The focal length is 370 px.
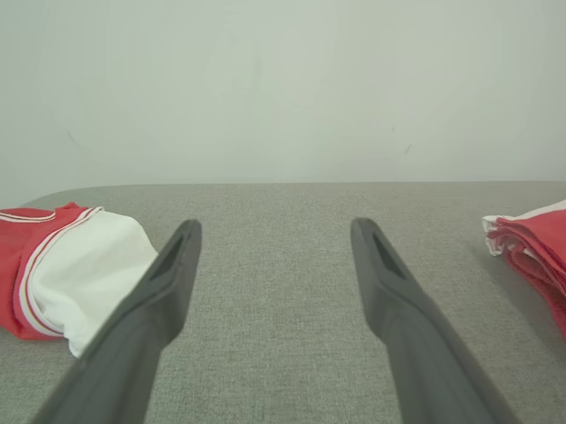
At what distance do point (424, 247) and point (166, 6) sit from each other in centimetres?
50.5

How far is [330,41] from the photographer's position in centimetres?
58.1

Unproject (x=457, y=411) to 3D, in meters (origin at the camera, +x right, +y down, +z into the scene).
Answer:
(0.029, 0.033, 0.060)

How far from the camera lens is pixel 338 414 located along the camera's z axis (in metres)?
0.21

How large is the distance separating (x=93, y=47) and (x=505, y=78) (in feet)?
2.22

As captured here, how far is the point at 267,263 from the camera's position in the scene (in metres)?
0.32

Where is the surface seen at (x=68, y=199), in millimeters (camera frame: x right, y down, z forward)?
(-279, -17, 467)

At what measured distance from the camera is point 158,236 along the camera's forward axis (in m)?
0.36

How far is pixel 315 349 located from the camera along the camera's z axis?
0.796 feet

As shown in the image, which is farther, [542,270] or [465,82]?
[465,82]

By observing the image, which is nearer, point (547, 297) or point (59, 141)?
point (547, 297)

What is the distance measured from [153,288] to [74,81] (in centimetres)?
63.2

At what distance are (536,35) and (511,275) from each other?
19.65 inches

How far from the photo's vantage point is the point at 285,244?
0.34 metres

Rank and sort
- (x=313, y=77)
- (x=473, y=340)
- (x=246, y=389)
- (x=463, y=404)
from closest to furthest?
1. (x=463, y=404)
2. (x=246, y=389)
3. (x=473, y=340)
4. (x=313, y=77)

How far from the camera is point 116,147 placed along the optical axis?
2.060ft

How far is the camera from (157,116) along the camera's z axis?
61.1 centimetres

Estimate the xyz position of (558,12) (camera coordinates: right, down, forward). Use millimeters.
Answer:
(444, -323, 585)

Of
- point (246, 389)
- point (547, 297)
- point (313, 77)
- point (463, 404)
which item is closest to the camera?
point (463, 404)

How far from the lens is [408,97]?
625 mm

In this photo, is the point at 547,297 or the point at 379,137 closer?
the point at 547,297

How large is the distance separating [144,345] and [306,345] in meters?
0.19

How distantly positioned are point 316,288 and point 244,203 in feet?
0.56
